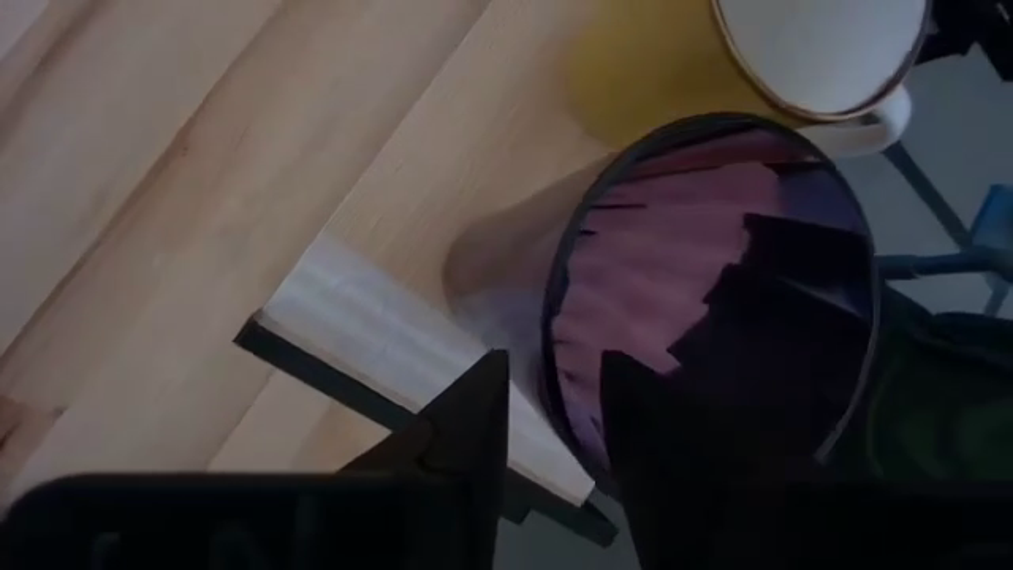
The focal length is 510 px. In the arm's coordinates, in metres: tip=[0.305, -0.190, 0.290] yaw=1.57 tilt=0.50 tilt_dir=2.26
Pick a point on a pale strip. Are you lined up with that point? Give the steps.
Pale strip: at (396, 342)
Spot straight below the gripper: (411, 317)
Error right in the picture ≈ -0.007 m
Error up in the picture ≈ -0.012 m
Picture right, in the arm's axes = (cos(yaw), sin(yaw)) = (cos(1.57), sin(1.57)) = (0.001, 1.000)
Picture up, in the arm's axes = (-sin(yaw), cos(yaw)) = (-1.000, 0.001)
Move = error right * picture right + error up * picture up = -0.007 * (0.001, 1.000) + (-0.012) * (-1.000, 0.001) = (0.012, -0.007) m
Goal = tip + move = (0.305, -0.190) + (0.012, -0.007) = (0.317, -0.197) m
Distance to move = sqrt(0.012^2 + (-0.007)^2) = 0.014 m
Lined up (within 0.02 m)? 0.014 < 0.02, so yes
